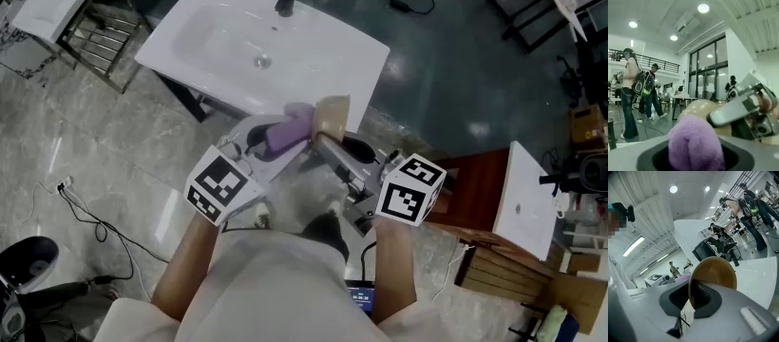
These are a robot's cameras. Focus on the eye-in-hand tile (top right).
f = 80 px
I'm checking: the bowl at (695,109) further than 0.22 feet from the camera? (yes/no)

Yes.

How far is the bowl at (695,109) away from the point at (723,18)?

About 6.5 feet.

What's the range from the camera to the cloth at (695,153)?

About 0.2 feet.

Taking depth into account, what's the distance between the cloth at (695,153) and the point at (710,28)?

About 18.4 feet.

